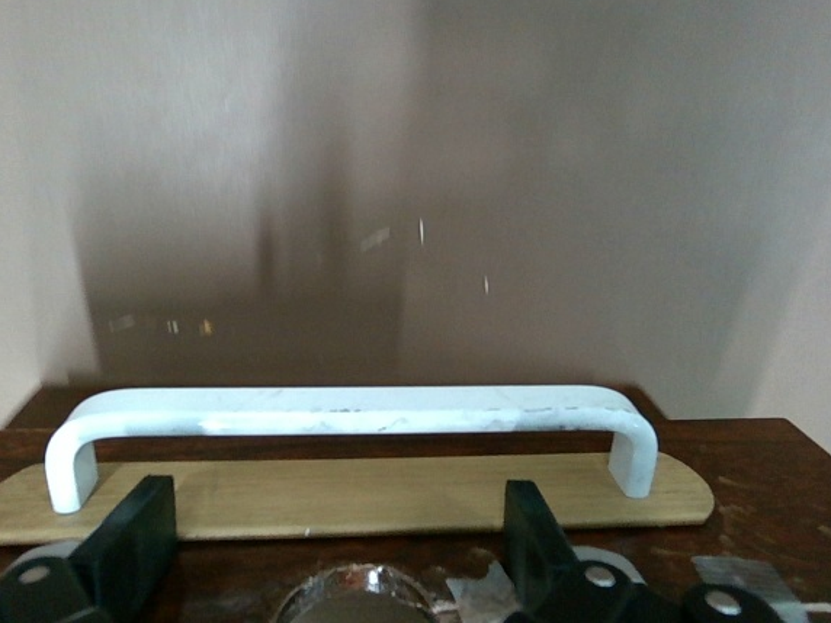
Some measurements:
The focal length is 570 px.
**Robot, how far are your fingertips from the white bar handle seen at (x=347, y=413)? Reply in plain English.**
The white bar handle seen at (x=347, y=413) sits 2.4 cm from the gripper's fingertips.

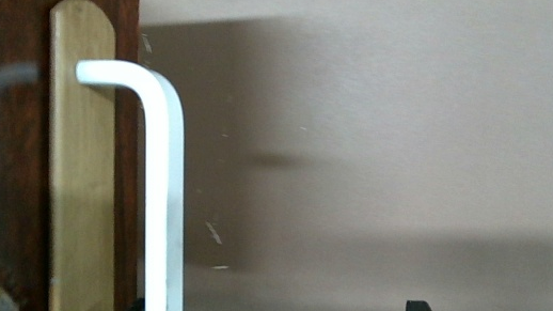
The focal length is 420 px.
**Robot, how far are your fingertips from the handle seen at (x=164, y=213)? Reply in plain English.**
The handle seen at (x=164, y=213) sits 6.8 cm from the gripper's fingertips.

